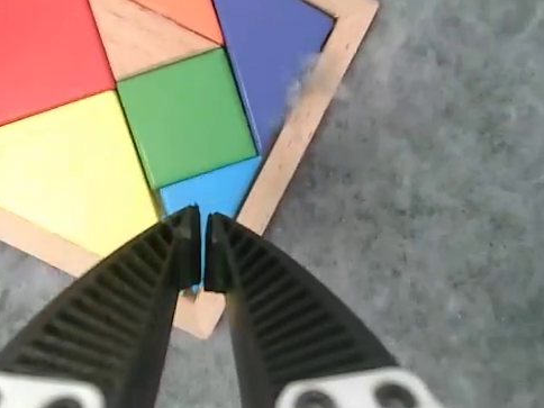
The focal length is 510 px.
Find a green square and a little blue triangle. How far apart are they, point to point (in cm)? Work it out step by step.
Green square: pixel (183, 106), depth ~ 16.2 cm
Little blue triangle: pixel (219, 190), depth ~ 16.2 cm
Difference across the image ~ 2.9 cm
Depth difference = 16.2 - 16.2 = 0.0 cm
Distance = sqrt(difference across the image**2 + depth difference**2) = sqrt(2.9**2 + 0.0**2) = 2.9 cm
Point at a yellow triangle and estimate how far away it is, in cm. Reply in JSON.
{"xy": [62, 168], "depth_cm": 16.4}
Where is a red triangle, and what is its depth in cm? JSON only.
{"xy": [32, 57], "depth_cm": 16.6}
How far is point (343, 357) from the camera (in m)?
0.083
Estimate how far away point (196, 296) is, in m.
0.162
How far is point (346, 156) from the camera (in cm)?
17.0
